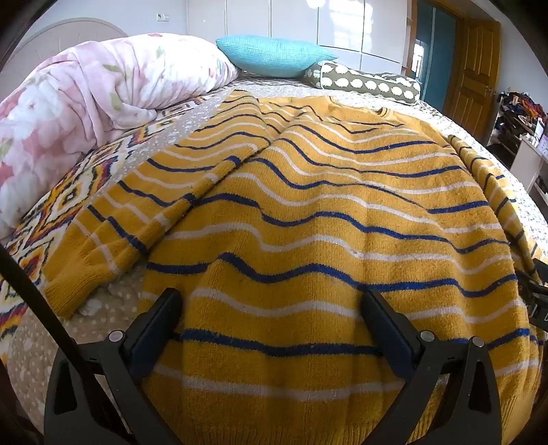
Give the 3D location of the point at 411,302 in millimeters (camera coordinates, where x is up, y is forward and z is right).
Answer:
(-39, 91, 75)

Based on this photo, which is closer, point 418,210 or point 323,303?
point 323,303

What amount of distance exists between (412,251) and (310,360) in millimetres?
93

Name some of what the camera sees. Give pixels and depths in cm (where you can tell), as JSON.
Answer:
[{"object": "turquoise pillow", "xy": [274, 55], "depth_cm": 53.9}, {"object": "yellow knitted sweater", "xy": [325, 212], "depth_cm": 13.1}, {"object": "wooden door", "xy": [476, 81]}, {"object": "pink floral duvet", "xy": [85, 102]}]

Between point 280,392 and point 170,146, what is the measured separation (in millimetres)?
248

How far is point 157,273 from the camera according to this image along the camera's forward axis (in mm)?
105

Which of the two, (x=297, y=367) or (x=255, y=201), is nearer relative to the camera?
(x=297, y=367)

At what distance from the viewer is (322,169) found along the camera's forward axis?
0.587 ft

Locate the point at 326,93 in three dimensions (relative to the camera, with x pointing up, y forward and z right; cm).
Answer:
(38.2, 48.8, 15.2)

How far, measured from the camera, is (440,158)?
158mm

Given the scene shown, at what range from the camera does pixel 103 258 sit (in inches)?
3.95

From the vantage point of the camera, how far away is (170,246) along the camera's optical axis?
0.113 meters

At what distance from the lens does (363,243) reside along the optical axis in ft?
0.398

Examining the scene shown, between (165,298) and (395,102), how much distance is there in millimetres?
836

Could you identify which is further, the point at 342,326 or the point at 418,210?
the point at 418,210

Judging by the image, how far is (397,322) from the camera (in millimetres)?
71

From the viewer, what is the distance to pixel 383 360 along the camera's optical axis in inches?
2.94

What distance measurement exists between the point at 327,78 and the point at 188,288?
72.1 cm
